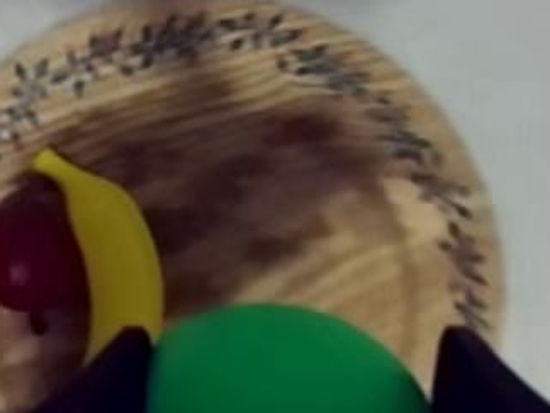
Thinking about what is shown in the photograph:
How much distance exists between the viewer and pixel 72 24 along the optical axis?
0.276 metres

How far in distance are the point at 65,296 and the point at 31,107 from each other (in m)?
0.084

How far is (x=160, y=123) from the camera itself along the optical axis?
292mm

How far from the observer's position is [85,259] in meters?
0.272

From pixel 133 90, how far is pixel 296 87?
7.4 cm

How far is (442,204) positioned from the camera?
0.316 meters

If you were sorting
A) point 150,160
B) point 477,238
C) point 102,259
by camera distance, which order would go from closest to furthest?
point 102,259 → point 150,160 → point 477,238

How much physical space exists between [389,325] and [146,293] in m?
0.124

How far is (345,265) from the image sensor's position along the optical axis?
0.318 m

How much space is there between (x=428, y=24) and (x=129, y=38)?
0.475 feet

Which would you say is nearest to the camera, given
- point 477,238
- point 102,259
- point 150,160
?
point 102,259

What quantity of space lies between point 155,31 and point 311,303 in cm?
14.7

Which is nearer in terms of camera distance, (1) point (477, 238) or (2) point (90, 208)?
(2) point (90, 208)

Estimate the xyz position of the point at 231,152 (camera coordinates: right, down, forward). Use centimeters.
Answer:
(-2.0, -2.5, 30.0)

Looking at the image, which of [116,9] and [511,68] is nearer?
[116,9]

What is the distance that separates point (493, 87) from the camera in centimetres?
32.5

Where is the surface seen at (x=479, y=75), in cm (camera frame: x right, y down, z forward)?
(10.4, -6.7, 32.2)

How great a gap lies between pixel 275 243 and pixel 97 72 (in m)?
0.114

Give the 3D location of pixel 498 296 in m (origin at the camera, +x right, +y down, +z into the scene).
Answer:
(0.115, 0.047, 0.326)

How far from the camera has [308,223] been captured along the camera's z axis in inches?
12.30

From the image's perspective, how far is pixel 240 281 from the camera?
1.018ft

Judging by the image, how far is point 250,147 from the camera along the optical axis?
301mm

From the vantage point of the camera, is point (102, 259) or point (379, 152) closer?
point (102, 259)
